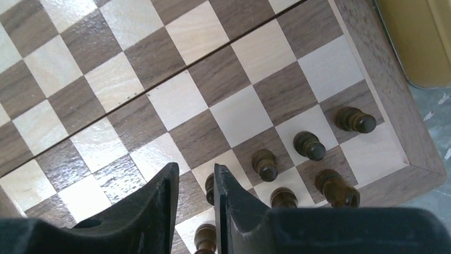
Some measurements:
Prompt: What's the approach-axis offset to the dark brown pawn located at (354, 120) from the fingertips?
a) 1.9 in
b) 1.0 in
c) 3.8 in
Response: b

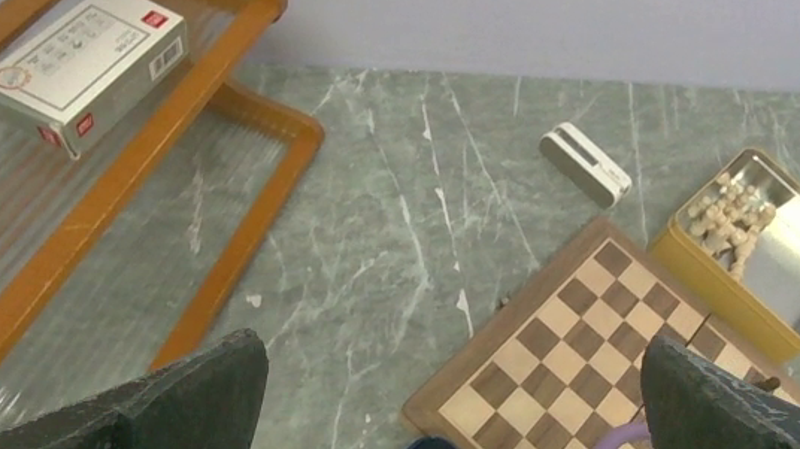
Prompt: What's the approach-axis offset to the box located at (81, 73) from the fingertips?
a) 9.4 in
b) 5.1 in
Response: a

